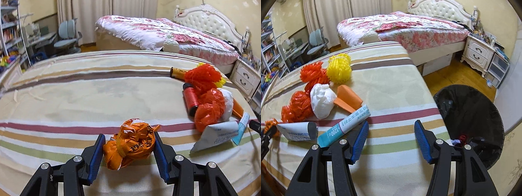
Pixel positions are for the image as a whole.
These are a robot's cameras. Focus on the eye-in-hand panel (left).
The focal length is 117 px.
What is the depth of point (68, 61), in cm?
31.3
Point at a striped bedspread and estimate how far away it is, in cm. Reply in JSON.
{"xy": [69, 97], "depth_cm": 19.1}
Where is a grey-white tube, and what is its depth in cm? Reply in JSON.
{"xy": [219, 135], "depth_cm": 10.8}
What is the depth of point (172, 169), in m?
0.07
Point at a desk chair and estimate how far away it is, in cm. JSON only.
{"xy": [67, 36], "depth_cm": 176.1}
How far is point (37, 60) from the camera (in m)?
1.27
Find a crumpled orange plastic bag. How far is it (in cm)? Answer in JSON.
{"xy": [130, 146], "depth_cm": 9.5}
